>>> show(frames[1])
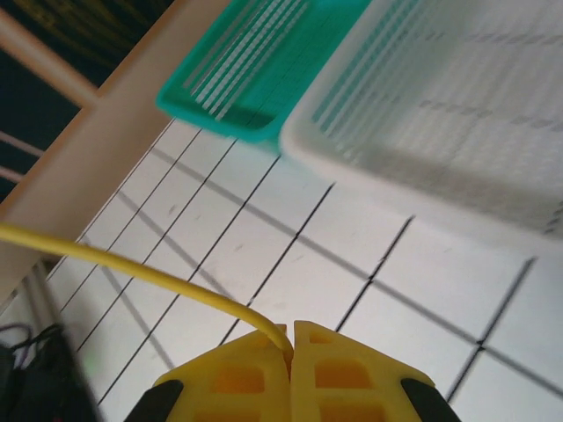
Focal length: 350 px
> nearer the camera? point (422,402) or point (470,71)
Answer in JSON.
{"answer": "point (422,402)"}
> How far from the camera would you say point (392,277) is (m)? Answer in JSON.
{"answer_m": 0.312}
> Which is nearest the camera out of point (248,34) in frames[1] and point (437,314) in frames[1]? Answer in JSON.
{"answer": "point (437,314) in frames[1]"}
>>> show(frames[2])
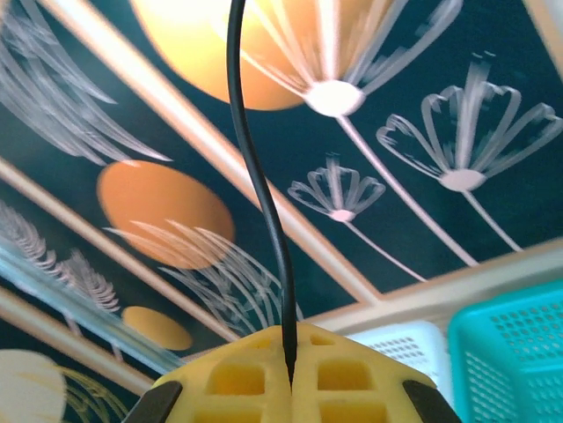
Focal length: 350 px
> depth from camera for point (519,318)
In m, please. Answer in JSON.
{"answer_m": 0.407}
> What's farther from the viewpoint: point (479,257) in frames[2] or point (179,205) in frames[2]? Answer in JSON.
{"answer": "point (179,205) in frames[2]"}
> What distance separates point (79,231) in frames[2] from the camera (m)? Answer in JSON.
{"answer_m": 0.639}
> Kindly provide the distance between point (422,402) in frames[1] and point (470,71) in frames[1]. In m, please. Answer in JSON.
{"answer_m": 0.405}
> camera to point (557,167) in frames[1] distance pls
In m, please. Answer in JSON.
{"answer_m": 0.282}
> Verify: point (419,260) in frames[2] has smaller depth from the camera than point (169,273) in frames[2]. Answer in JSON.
{"answer": true}
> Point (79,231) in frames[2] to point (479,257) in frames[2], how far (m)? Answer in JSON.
{"answer_m": 0.661}
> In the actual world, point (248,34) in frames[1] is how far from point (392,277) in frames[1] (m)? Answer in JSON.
{"answer_m": 0.430}
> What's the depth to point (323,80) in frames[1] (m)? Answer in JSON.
{"answer_m": 0.325}
